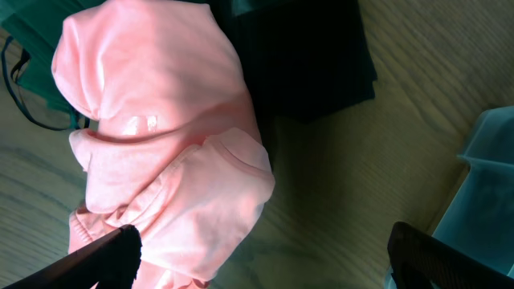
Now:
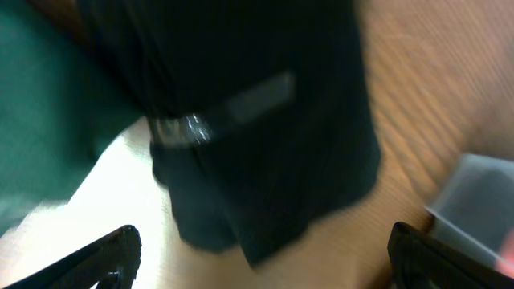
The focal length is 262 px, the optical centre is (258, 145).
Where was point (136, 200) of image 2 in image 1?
hidden
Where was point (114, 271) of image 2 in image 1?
on the gripper
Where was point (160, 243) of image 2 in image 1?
hidden
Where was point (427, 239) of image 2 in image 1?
on the gripper
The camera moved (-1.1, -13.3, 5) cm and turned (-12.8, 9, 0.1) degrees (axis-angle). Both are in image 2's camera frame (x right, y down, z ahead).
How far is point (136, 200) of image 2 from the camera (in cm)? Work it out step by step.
Match in image 1: hidden, so can't triangulate
Estimated depth ≈ 15.9 cm
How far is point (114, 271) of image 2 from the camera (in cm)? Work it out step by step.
Match in image 1: it moves with the camera, so can't triangulate
Estimated depth ≈ 8.1 cm
